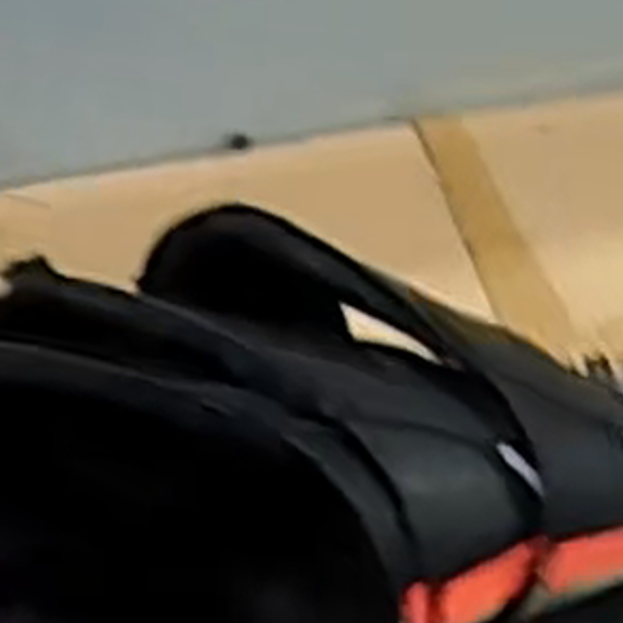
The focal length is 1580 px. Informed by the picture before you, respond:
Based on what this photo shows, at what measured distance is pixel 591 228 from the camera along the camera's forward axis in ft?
2.368

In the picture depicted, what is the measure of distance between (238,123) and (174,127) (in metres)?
0.035

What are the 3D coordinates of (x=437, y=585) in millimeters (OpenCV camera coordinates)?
(39, 84, 491)

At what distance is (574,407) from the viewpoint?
1.710 feet

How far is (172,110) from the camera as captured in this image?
0.866 metres

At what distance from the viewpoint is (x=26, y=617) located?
1.891 feet

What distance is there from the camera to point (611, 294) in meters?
0.682

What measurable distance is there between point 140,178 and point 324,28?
0.155 m

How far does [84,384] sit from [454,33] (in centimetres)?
39.8

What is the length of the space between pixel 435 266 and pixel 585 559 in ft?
0.729

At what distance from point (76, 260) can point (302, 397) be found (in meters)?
0.241

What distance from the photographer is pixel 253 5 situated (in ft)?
2.782

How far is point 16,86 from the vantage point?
2.760 feet

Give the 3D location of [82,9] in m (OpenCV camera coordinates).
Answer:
(-0.120, -0.158, 0.830)

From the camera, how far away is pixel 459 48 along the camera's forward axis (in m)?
0.864

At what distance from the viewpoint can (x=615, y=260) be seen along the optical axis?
2.306 ft

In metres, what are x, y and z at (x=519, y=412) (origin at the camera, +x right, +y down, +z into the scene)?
(0.067, 0.033, 0.513)
